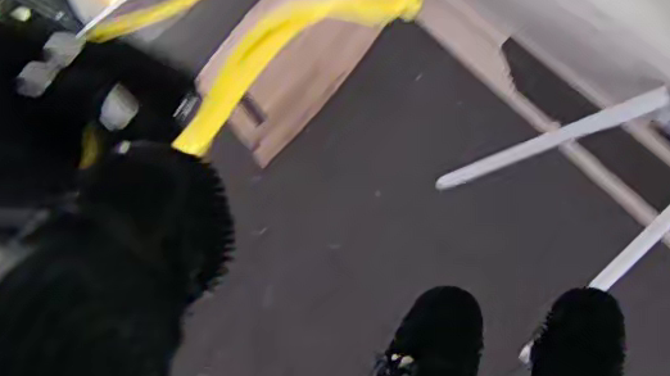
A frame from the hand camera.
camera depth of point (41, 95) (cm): 30.9
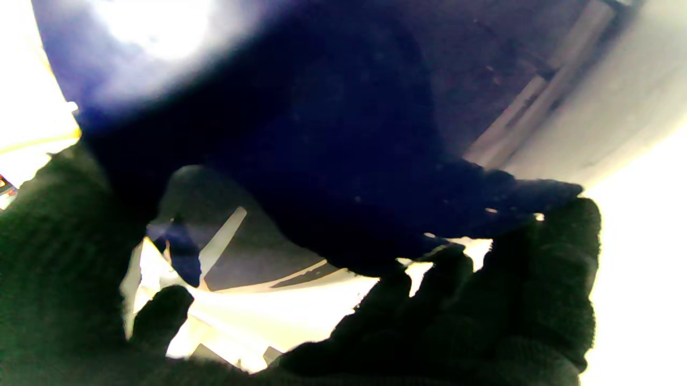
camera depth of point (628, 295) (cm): 14.0
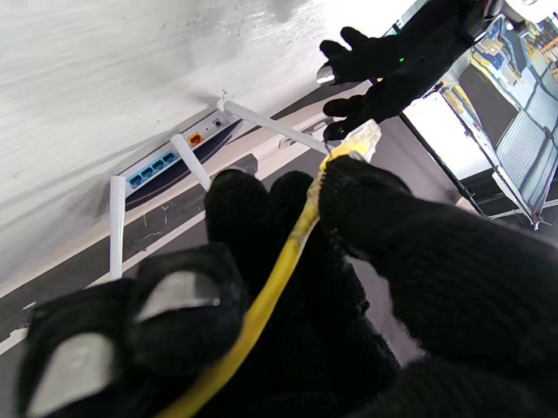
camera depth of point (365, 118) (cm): 32.4
